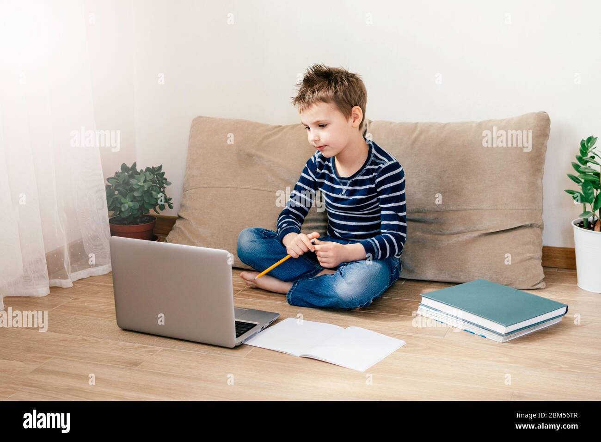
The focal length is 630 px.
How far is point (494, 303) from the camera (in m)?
1.590
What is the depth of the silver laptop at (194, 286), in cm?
146.4
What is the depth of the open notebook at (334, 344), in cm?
150.3
